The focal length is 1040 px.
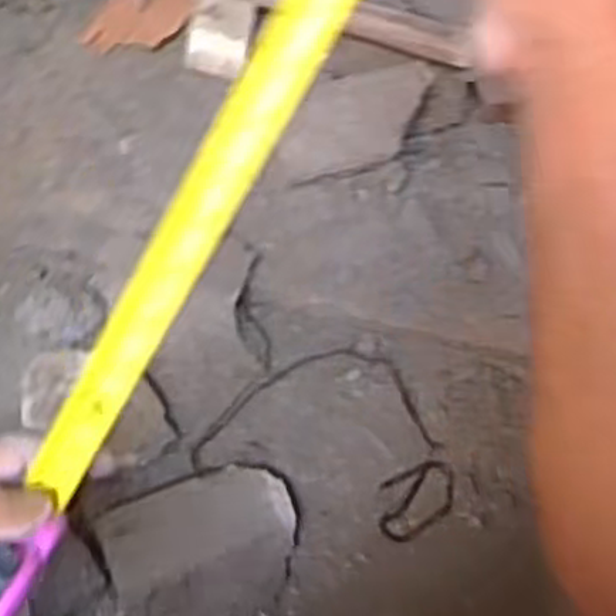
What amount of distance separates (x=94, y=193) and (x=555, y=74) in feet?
1.72

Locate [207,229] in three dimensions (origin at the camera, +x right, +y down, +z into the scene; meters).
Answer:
(-0.043, -0.034, 0.445)

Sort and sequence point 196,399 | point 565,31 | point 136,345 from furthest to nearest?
point 196,399 > point 136,345 > point 565,31

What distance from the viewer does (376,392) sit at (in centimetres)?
83.3

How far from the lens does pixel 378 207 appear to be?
0.85m

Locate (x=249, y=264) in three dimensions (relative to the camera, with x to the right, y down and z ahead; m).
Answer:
(-0.046, -0.034, 0.813)

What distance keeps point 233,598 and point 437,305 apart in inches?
11.18

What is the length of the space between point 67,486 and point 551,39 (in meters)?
0.29

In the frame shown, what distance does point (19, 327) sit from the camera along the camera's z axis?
2.675 ft

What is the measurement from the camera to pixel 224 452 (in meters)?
0.82

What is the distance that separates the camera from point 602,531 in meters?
0.41

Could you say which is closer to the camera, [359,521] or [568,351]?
[568,351]

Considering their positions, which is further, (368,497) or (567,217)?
(368,497)

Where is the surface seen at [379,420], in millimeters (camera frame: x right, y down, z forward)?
(56, 88, 829)

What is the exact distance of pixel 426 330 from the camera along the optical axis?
857 mm

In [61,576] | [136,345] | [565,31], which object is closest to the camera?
[565,31]

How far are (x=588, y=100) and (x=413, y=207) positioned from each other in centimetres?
47.3

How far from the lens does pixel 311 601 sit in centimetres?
78.0

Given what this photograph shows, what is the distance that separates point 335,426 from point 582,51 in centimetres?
49.4

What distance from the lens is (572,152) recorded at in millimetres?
386

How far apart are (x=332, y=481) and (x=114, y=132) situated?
0.33 metres

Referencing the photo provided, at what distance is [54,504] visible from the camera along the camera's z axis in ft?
1.60
